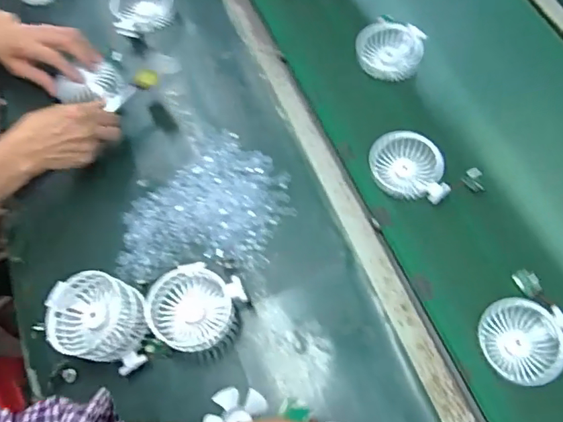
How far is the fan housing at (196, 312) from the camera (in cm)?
57.1
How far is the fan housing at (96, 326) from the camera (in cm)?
56.1
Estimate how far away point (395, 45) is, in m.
0.73
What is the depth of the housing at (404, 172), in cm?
65.9
